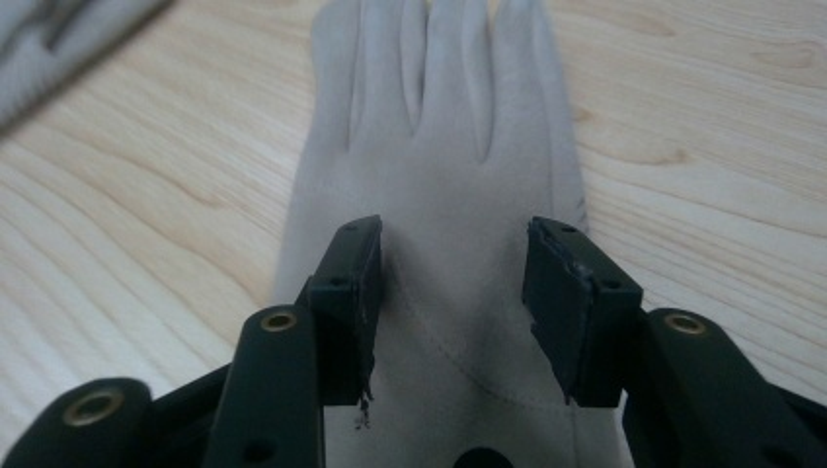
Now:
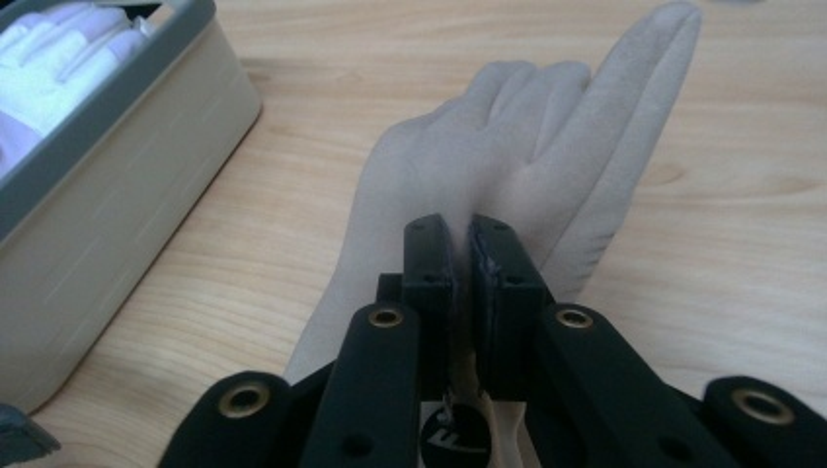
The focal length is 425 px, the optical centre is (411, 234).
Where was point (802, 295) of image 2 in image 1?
[284, 126]
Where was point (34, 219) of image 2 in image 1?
out of view
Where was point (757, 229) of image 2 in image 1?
[306, 64]
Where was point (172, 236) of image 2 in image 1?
out of view
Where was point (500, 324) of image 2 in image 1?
on the gripper
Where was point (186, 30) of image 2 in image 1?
out of view
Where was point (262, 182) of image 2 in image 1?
out of view
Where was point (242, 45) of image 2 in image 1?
out of view
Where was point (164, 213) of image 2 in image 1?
out of view
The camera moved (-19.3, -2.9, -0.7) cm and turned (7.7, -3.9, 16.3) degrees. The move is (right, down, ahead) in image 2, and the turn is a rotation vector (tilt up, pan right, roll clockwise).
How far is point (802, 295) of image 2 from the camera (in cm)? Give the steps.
Match in image 1: (284, 126)
Lens distortion: small
With the camera's turn undone = (284, 126) rotated by (-7.7, 3.9, -16.3) degrees = (300, 220)
Shift in x = 300 − 802 = -502 px
Pixels from centre = 300 − 411 = -111 px
Depth = (focal length × move right − pixels from centre × move ahead) / shift = (425 × (-19.3) − (-111) × (-0.7)) / (-502) = (-8202.5 − 77.7) / (-502) = -8280.2 / (-502) = 16.5 cm
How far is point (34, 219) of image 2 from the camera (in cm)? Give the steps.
Match in image 1: out of view, so can't triangulate
Depth ≈ 18.8 cm
